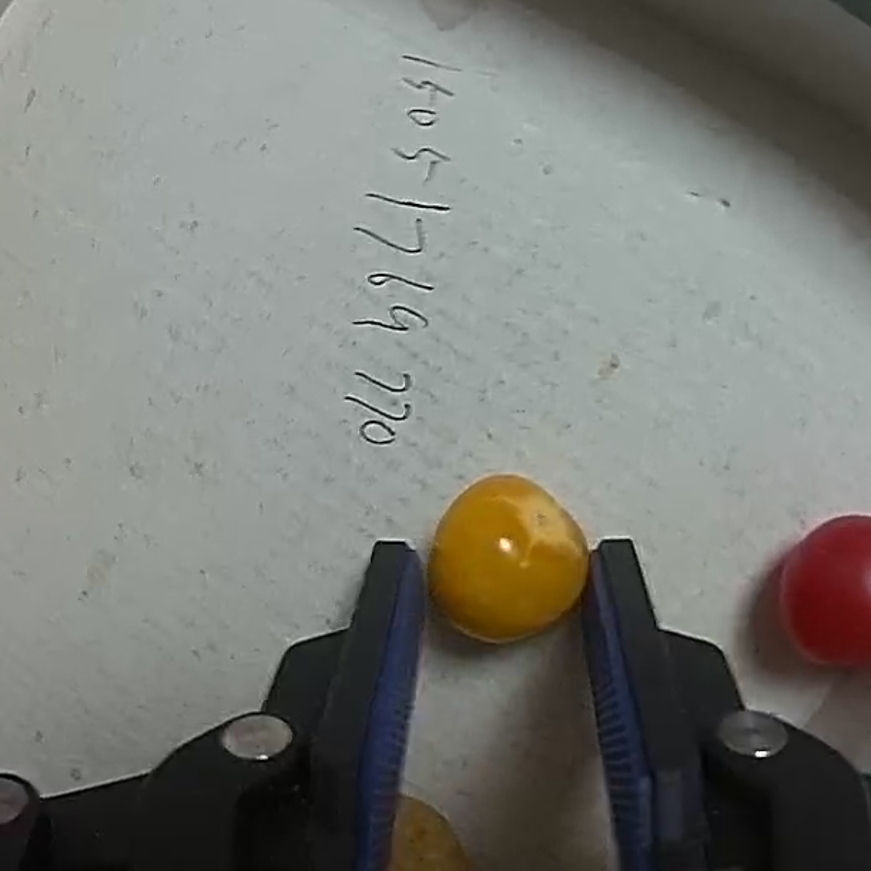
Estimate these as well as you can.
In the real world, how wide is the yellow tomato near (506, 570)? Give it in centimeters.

2.1 centimeters.

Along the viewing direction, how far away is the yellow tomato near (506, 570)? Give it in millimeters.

106 millimeters.

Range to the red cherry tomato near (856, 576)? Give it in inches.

4.3 inches.

